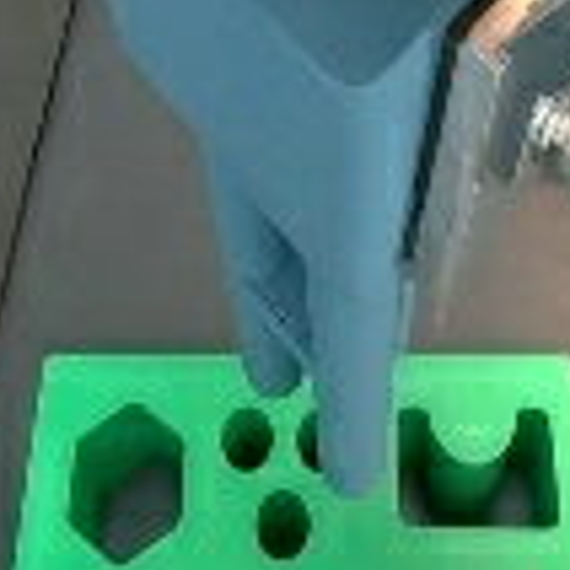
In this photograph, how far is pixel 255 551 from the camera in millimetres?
337

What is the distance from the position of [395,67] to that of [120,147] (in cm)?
37.9

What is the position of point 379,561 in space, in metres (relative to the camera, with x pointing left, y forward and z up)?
(-0.036, 0.332, -0.081)

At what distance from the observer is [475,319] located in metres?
0.42

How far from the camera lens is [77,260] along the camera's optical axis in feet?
1.49

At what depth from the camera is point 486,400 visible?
1.161ft

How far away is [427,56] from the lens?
0.12m

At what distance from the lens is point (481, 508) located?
1.254ft

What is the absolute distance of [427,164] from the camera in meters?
0.14

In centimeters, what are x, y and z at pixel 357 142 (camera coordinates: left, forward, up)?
(-1.1, 12.5, 1.6)

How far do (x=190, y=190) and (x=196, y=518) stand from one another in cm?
16.5

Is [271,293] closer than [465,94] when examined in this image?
No

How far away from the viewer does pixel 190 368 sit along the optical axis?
0.37 metres

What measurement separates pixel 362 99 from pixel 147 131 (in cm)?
37.8

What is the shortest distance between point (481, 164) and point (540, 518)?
0.26m

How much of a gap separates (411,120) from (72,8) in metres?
0.44

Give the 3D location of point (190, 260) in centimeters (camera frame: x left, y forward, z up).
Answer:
(5.0, 44.9, 1.0)

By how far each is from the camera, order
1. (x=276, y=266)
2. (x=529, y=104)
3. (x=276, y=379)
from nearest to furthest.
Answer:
(x=529, y=104) → (x=276, y=266) → (x=276, y=379)

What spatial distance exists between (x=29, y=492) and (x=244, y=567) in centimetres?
9.5

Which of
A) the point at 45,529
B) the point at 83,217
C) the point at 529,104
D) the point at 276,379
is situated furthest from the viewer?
the point at 83,217

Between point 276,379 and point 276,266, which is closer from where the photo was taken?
point 276,266

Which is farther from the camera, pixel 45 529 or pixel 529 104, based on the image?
pixel 45 529

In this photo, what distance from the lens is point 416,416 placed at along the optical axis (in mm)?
359
